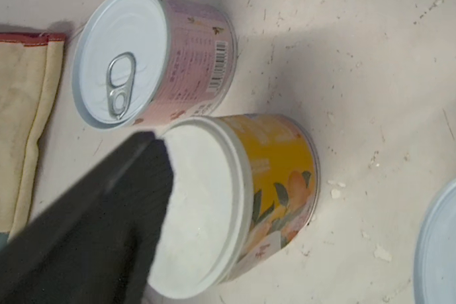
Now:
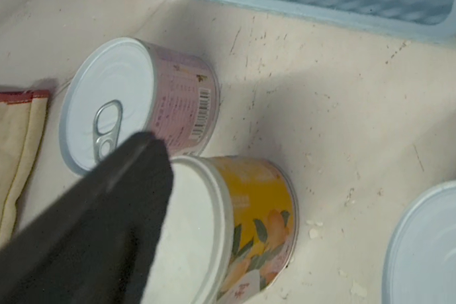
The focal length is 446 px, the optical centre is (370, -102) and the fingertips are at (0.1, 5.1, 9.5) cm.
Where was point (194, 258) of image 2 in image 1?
[212, 224]
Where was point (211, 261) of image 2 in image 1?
[230, 227]
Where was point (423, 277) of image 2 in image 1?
out of view
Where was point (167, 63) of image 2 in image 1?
[180, 16]
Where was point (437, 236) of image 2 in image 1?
out of view
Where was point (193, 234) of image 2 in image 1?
[210, 200]
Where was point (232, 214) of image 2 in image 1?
[251, 179]
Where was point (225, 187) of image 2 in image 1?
[243, 150]
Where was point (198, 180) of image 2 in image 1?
[213, 142]
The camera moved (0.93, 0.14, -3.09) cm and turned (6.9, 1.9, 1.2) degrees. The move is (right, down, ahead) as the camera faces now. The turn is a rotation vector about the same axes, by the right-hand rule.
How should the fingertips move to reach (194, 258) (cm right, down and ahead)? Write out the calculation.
In image 1: (212, 224)
Lens distortion: small
Corrected for the turn = (212, 224) rotated by (-6.9, -1.9, -1.2) degrees = (186, 324)
Disparity in y = 324 - 258 = 66 px
Pixels from centre = 324 - (-102) = 426 px
Depth = (focal length × move down - pixels from centre × move ahead) / disparity = (446 × 0.14 - 426 × (-3.09)) / 66 = (62.44 - (-1316.34)) / 66 = 1378.78 / 66 = 20.9 cm
Right of the camera ≈ -8.3 cm
Down from the camera ≈ 15.7 cm
From the fingertips = (right, down, depth) - fingertips = (-8.3, 15.7, 20.9) - (0.1, 5.1, 9.5) = (-8.4, 10.6, 11.4) cm
Would closing now pinch that exact spot? no
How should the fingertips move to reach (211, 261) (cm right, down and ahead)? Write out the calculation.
In image 1: (230, 227)
Lens distortion: small
Corrected for the turn = (230, 227) rotated by (-6.9, -1.9, -1.2) degrees = (206, 327)
Disparity in y = 327 - 261 = 66 px
Pixels from centre = 327 - (-102) = 429 px
Depth = (focal length × move down - pixels from centre × move ahead) / disparity = (446 × 0.14 - 429 × (-3.09)) / 66 = (62.44 - (-1325.61)) / 66 = 1388.05 / 66 = 21.0 cm
Right of the camera ≈ -7.5 cm
Down from the camera ≈ 15.9 cm
From the fingertips = (right, down, depth) - fingertips = (-7.5, 15.9, 21.0) - (0.1, 5.1, 9.5) = (-7.6, 10.8, 11.5) cm
Would closing now pinch that exact spot? no
